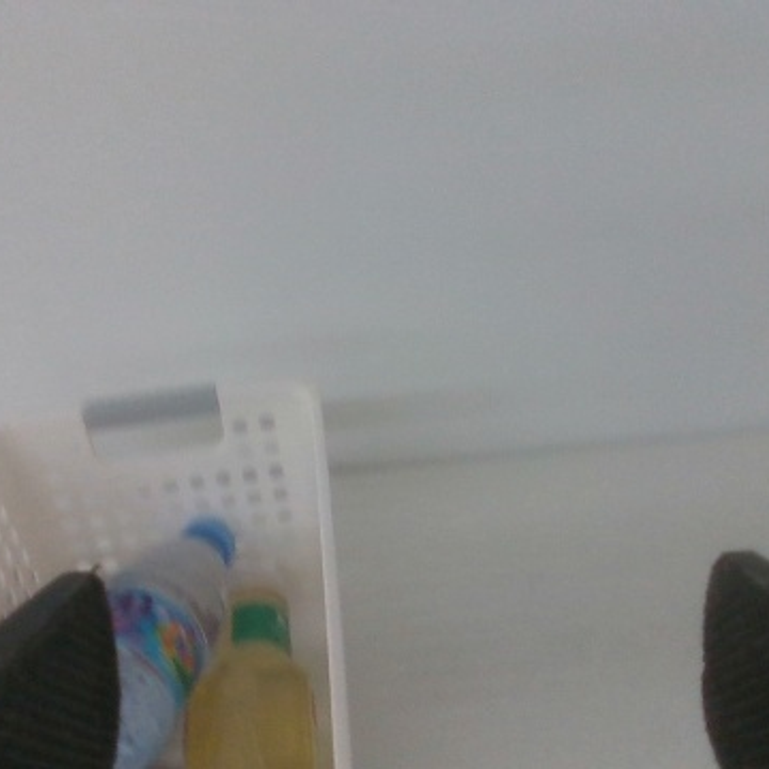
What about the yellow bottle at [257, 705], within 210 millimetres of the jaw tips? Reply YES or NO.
NO.
